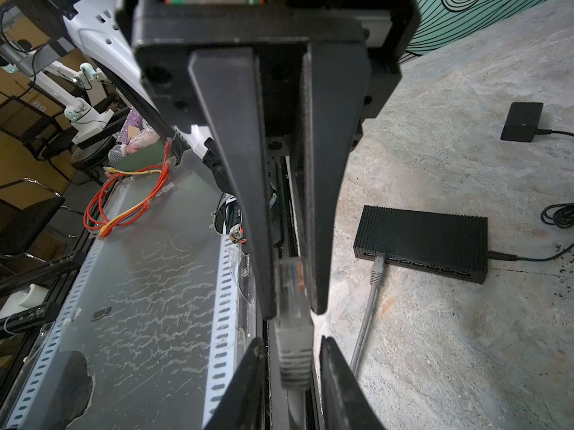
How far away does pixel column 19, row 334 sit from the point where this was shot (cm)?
51.4 centimetres
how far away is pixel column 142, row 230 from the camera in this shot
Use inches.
21.9 inches
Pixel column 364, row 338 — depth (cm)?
27.7 centimetres
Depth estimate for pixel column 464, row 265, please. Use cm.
25.4 centimetres
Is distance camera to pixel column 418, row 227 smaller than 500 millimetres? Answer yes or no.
yes
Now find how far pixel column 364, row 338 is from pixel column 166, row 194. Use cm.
53.8 centimetres
